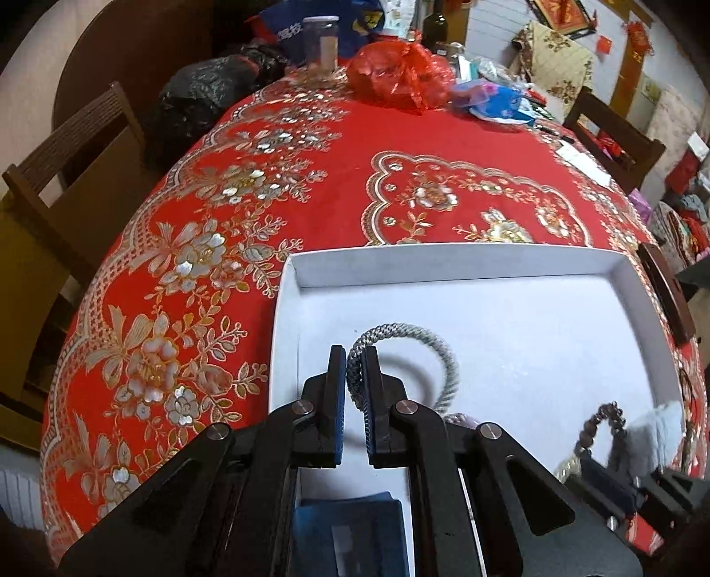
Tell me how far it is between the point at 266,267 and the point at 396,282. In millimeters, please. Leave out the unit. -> 97
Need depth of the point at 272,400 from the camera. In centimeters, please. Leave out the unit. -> 11.3
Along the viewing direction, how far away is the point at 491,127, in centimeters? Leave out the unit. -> 38.9
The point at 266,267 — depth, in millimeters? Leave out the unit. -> 199
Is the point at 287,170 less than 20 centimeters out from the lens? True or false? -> False
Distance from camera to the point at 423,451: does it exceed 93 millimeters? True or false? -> False
